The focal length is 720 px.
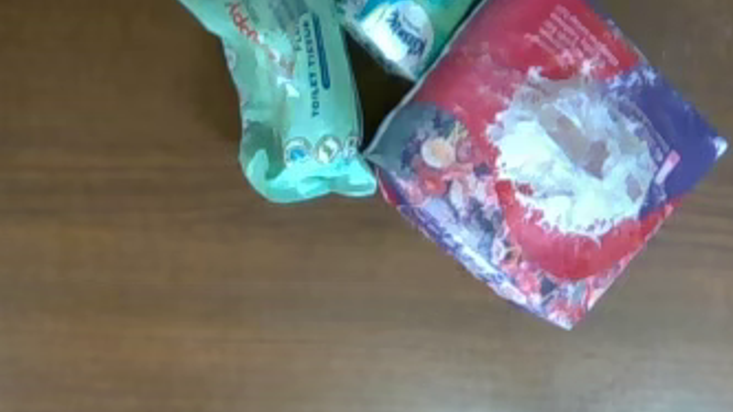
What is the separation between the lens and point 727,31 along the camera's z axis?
0.424 m

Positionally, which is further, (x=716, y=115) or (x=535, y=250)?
(x=716, y=115)

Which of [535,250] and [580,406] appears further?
[580,406]

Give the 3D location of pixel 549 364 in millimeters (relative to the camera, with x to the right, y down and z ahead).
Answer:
(102, 91, 419)

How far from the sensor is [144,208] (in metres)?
0.348

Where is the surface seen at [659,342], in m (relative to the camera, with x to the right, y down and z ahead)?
(0.167, 0.080, 0.437)

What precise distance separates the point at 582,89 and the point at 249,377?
0.703 ft

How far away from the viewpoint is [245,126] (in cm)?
32.3

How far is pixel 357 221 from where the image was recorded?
37.9 cm

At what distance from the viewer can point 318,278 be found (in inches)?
14.83

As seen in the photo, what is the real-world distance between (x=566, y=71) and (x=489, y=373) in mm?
171

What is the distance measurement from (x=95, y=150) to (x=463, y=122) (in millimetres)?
175

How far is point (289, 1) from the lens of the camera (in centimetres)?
31.7

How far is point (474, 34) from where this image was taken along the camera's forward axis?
0.338 metres

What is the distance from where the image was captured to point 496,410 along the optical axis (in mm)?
414

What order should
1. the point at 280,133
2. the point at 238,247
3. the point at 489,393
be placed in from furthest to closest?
the point at 489,393
the point at 238,247
the point at 280,133

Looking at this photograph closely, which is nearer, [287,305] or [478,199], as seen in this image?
[478,199]

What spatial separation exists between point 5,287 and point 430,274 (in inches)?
8.71

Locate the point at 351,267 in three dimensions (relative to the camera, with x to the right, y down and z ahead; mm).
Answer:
(-9, 33, 381)

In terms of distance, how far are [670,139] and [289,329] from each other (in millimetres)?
204

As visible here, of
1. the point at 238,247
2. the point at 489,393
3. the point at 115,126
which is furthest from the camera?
the point at 489,393

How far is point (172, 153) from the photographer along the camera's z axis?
0.349 m

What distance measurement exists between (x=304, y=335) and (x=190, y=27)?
0.551 feet
